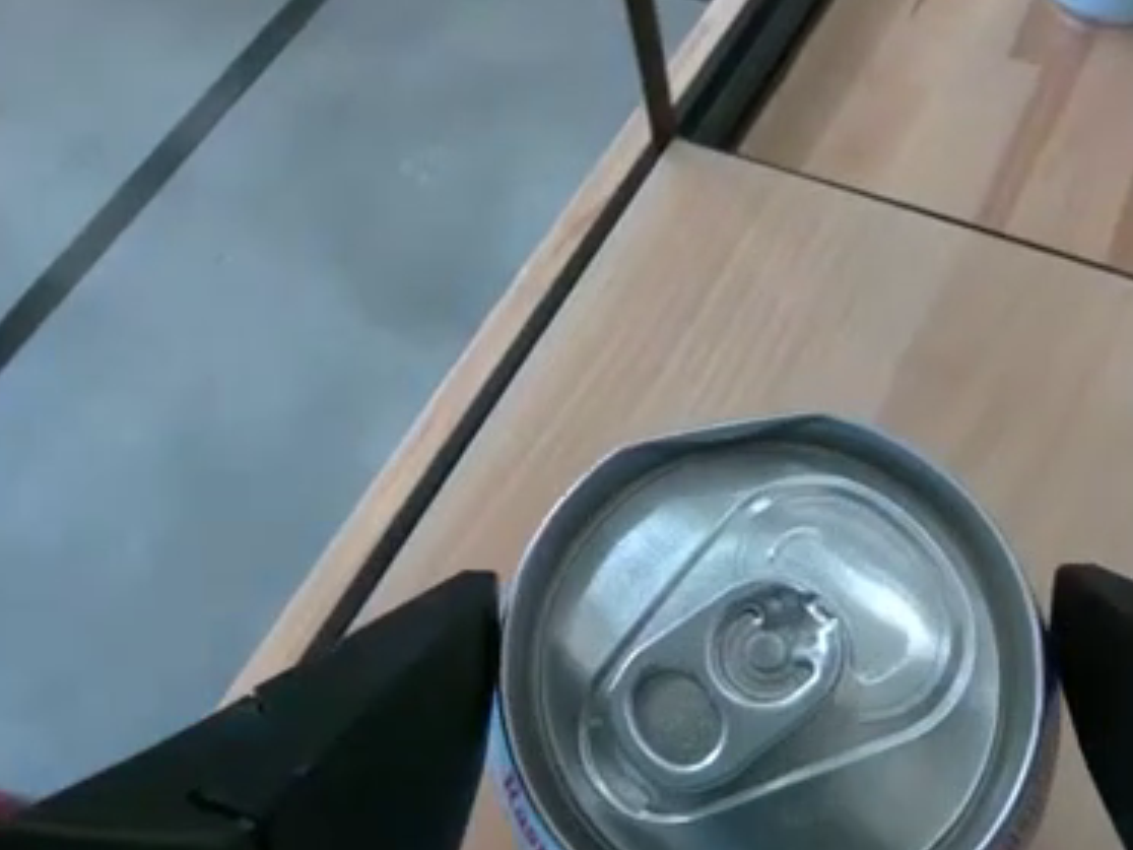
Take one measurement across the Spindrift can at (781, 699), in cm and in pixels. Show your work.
Actual size ~ 5.7 cm
Endpoints: (496, 728), (1050, 673)
Apparent size = sqrt((1050 - 496)**2 + (728 - 673)**2) = 557 px
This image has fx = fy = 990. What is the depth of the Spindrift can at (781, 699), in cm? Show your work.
Depth = focal length * actual size / apparent size = 990 * 5.7 / 557 = 10.1 cm
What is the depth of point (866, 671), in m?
0.102
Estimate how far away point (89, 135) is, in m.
1.698
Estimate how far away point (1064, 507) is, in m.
0.227
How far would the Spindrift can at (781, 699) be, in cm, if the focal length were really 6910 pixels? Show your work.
Depth = focal length * actual size / apparent size = 6910 * 5.7 / 557 = 70.7 cm
